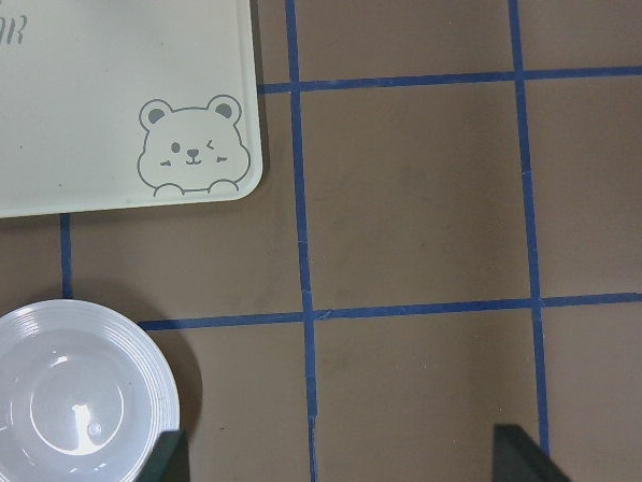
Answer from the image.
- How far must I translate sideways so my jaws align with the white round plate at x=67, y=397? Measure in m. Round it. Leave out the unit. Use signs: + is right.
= -0.25
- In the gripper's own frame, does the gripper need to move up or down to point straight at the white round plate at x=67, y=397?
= down
